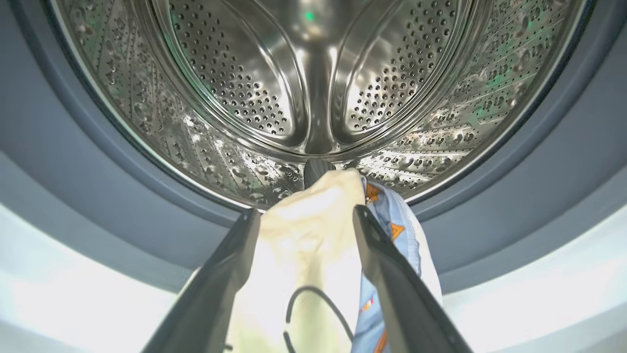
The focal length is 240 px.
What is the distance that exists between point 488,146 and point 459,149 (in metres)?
0.159

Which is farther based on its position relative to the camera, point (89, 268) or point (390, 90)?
point (390, 90)

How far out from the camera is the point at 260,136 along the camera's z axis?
488 mm

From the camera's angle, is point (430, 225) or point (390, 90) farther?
point (390, 90)

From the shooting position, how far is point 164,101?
1.208ft

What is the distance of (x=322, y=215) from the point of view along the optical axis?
19.0 centimetres

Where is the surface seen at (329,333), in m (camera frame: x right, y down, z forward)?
(0.010, 0.089, 0.131)

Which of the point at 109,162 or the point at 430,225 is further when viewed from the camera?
the point at 430,225

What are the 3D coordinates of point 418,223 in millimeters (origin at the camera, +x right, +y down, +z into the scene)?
(79, 40, 180)

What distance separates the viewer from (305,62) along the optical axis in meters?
0.383

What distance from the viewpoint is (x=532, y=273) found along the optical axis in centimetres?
14.9

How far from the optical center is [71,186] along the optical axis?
111mm

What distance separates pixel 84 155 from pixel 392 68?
1.359 feet

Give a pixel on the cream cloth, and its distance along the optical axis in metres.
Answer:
(304,244), 0.158 metres

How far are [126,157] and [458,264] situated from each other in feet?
0.719

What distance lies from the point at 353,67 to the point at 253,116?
0.205m

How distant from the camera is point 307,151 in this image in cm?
49.4

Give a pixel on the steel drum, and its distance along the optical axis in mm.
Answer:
(313, 98), 424 mm

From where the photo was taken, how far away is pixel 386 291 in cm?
7.1
